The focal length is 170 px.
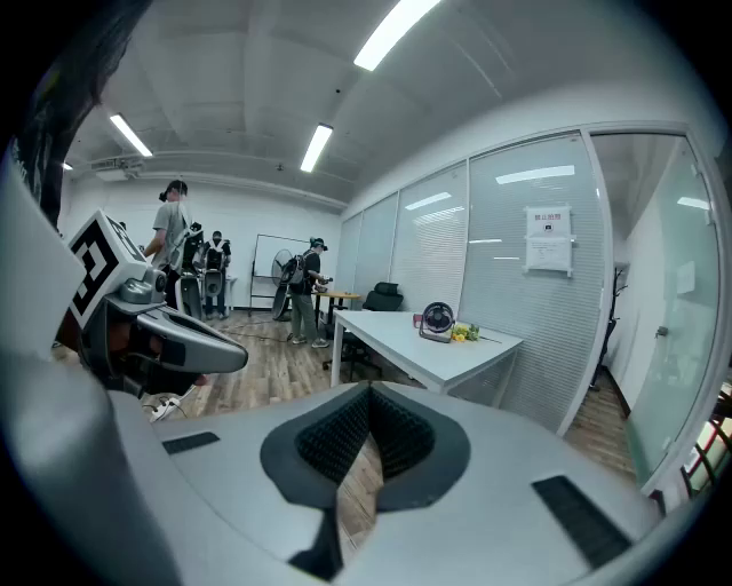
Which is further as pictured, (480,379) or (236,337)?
(236,337)

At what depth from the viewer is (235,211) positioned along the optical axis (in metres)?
3.044

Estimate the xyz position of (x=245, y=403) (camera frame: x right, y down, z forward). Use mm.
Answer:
(-972, 827, 1068)

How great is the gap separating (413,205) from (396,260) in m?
0.762

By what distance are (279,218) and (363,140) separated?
2.445 metres

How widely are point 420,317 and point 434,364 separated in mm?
659

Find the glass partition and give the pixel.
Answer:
(525, 228)

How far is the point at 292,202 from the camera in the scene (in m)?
3.638

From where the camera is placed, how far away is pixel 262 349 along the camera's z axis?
6.599 feet

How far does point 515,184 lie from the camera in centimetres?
102.6

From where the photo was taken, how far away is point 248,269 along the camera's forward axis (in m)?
3.392

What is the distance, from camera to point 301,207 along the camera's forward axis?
12.330 feet

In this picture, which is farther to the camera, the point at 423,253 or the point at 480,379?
the point at 423,253

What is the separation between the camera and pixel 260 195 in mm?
3255

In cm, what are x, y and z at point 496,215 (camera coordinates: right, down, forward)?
(108.1, -69.8, 119.8)

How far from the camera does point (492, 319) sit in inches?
48.52

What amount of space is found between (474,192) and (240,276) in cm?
434.6
